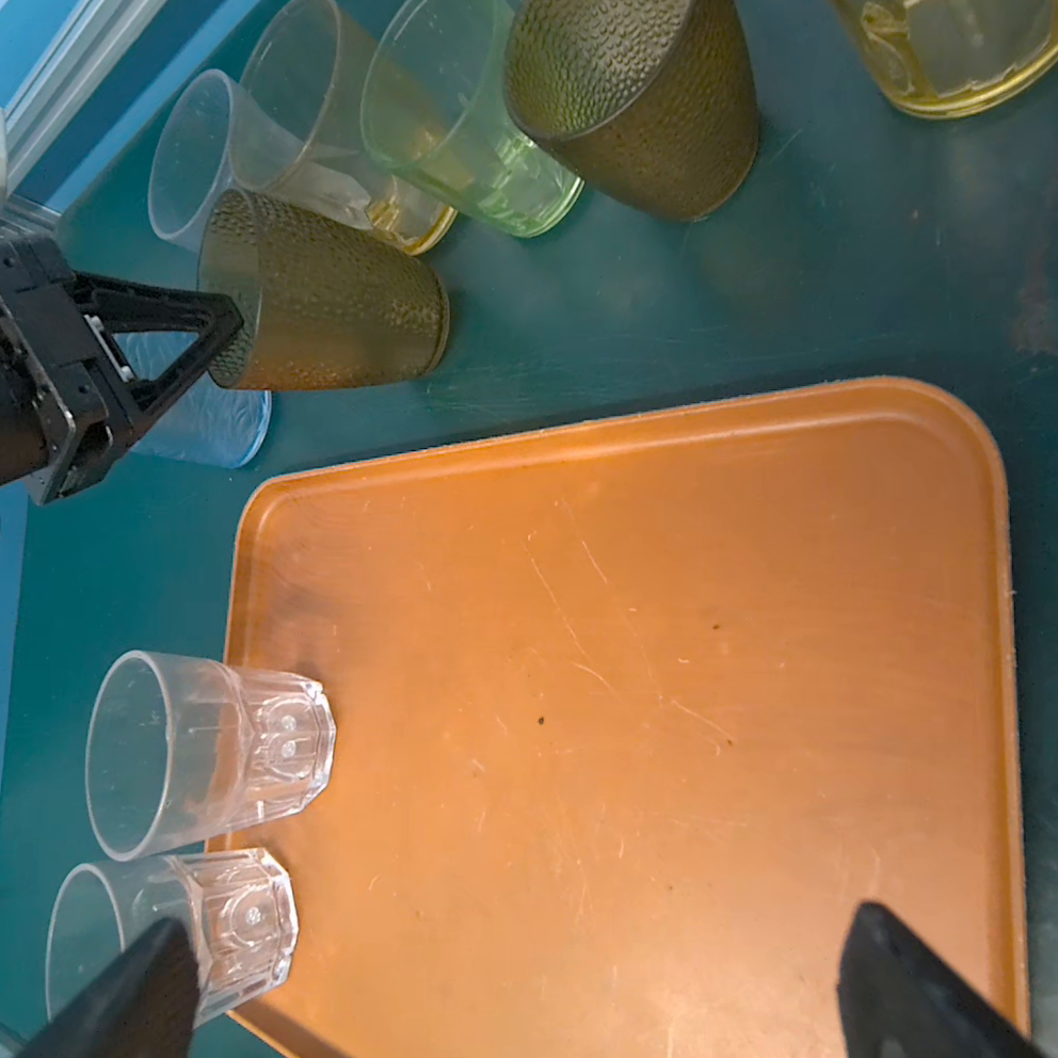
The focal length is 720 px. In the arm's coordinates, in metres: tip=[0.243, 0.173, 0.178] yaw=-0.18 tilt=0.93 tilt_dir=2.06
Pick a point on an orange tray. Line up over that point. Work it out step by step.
Orange tray: pixel (654, 639)
Spot straight below the gripper: (835, 814)
Offset right in the image ≈ -0.057 m
Offset up in the image ≈ 0.053 m
Image right, in the arm's axes = (cos(yaw), sin(yaw)) = (cos(-0.18), sin(-0.18)) = (0.984, -0.179)
Image up, in the arm's axes = (-sin(yaw), cos(yaw)) = (0.179, 0.984)
Move = offset right · image right + offset up · image up = -0.057 · (0.984, -0.179) + 0.053 · (0.179, 0.984) = (-0.047, 0.062) m
New position = tip + move = (0.243, 0.173) + (-0.047, 0.062) = (0.196, 0.235) m
Length of the move = √((-0.047)² + 0.062²) = 0.078 m
Already lined up (within 0.02 m)? 0.078 ≥ 0.02, so no
